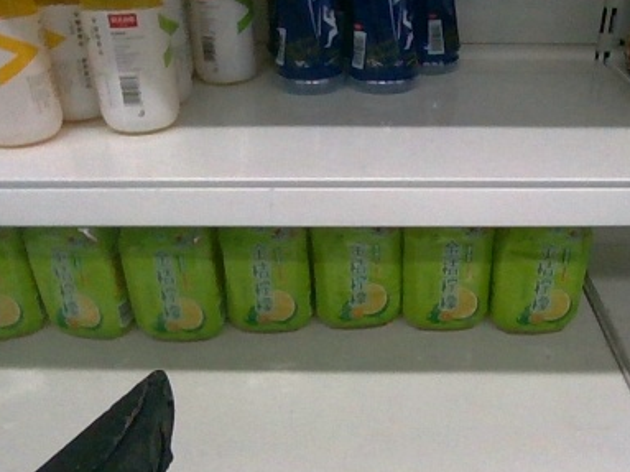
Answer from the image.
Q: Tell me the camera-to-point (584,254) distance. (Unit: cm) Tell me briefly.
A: I'd estimate 68.9 cm.
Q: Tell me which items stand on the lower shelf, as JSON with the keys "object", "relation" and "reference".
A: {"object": "row of green packages with a lemon picture", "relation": "on", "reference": "lower shelf"}
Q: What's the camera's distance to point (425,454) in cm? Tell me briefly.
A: 60.2 cm, roughly.
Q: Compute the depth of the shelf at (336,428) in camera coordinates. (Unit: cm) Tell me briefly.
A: It's roughly 63.5 cm from the lens.
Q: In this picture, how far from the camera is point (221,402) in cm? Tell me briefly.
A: 67.3 cm, roughly.
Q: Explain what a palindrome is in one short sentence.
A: A palindrome is a word or phrase that reads the same forwards and backwards, such as "level".
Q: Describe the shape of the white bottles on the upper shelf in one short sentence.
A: The white bottles are roughly cylindrical with rounded bottom edges.
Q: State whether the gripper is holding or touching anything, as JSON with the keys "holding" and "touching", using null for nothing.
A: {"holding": null, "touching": null}
